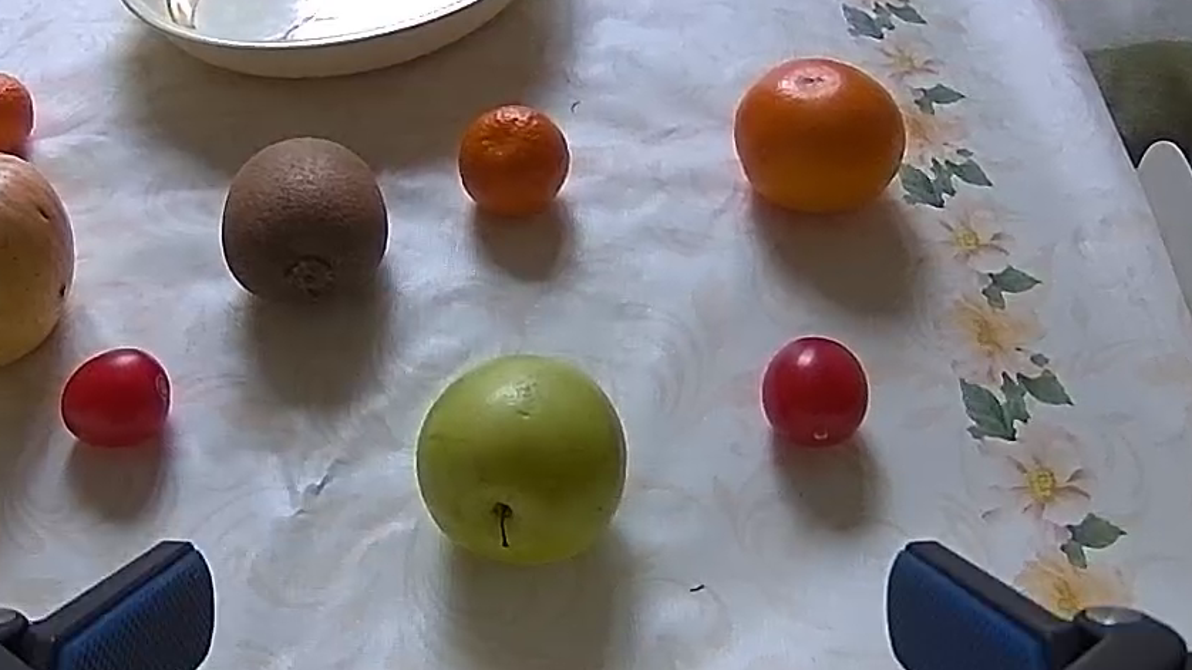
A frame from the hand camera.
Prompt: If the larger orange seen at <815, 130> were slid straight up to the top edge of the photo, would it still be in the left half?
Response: no

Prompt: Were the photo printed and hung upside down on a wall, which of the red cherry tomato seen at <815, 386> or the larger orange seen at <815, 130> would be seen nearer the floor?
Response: the larger orange

